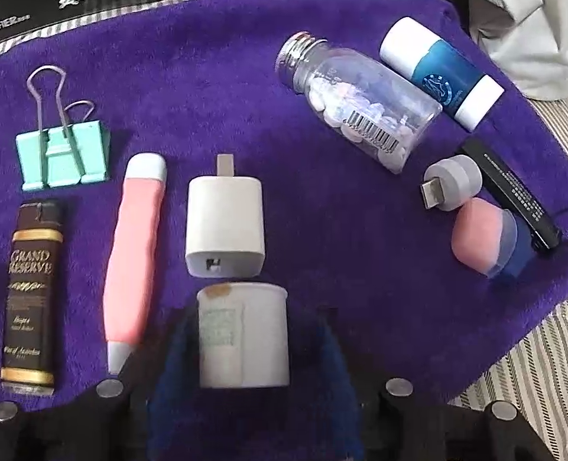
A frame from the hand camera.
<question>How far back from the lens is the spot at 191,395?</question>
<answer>11.5 centimetres.</answer>
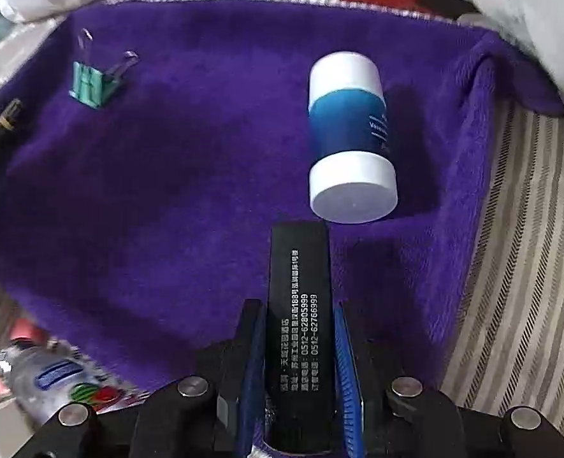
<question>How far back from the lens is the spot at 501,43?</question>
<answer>15.2 centimetres.</answer>
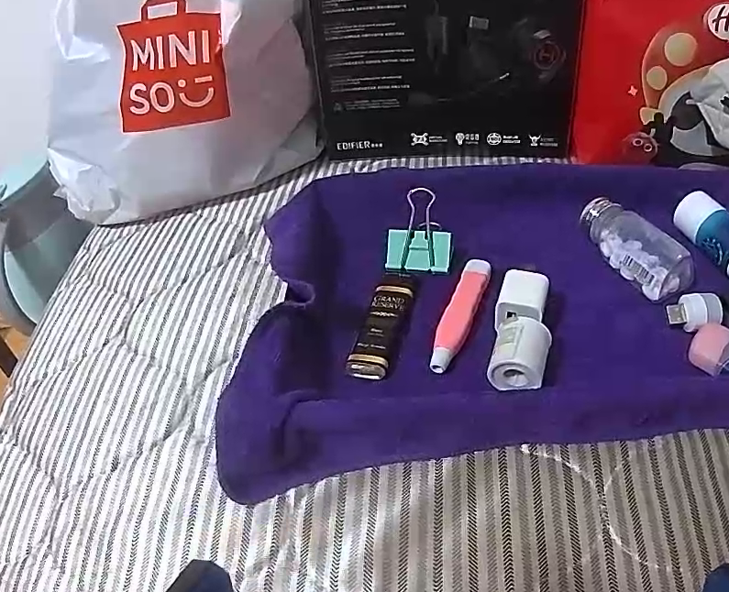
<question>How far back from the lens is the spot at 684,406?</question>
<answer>24.0 centimetres.</answer>
